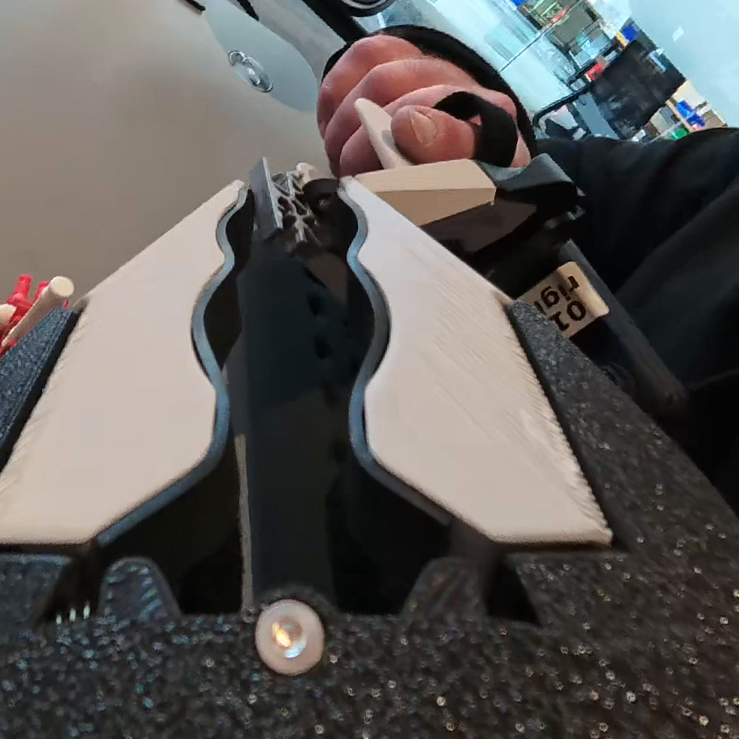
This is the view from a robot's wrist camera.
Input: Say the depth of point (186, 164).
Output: 27.0 cm.
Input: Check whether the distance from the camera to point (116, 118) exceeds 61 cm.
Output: No.
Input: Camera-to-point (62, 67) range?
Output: 23.7 cm.
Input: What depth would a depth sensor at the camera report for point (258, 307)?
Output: 24.2 cm.
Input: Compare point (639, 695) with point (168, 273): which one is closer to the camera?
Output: Point (639, 695).
